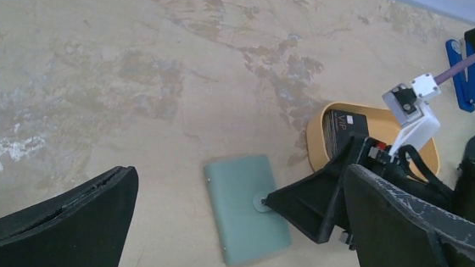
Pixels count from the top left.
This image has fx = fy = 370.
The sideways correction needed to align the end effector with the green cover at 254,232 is 0.003 meters to the right.
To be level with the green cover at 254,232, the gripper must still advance 0.084 meters.
